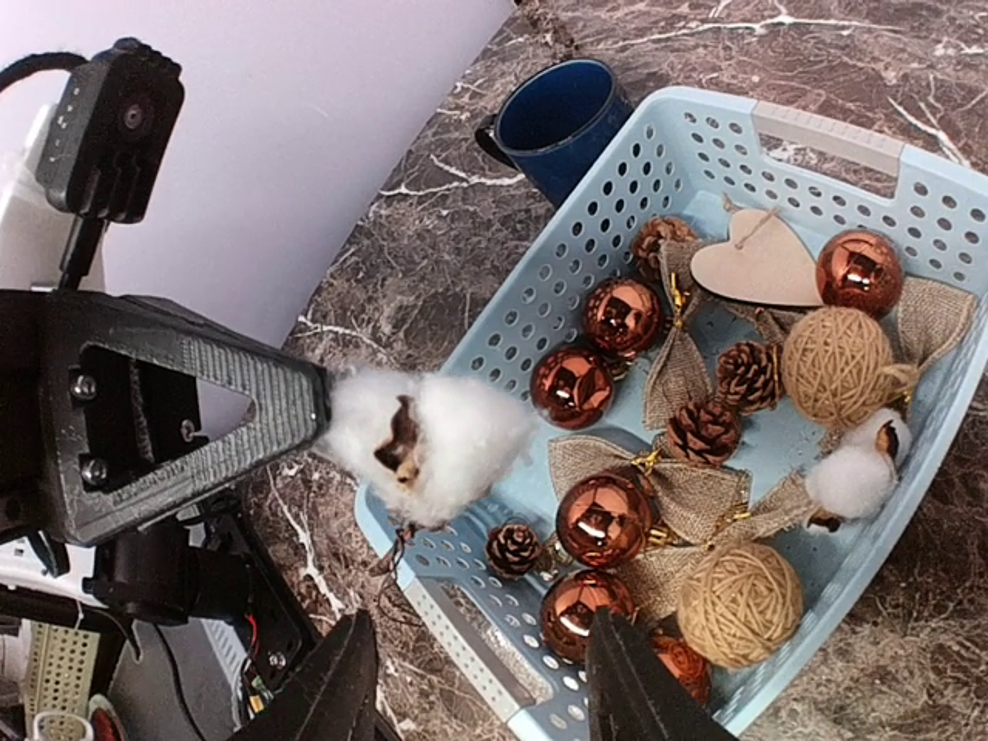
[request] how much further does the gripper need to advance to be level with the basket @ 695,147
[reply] 24.4 centimeters
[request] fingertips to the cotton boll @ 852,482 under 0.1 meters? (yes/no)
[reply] No
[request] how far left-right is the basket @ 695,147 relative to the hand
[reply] Right: 12.6 centimeters
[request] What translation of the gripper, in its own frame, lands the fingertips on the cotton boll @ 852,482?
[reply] Right: 14.4 centimeters / down: 2.4 centimeters / forward: 7.1 centimeters
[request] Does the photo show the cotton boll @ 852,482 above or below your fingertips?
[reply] Above
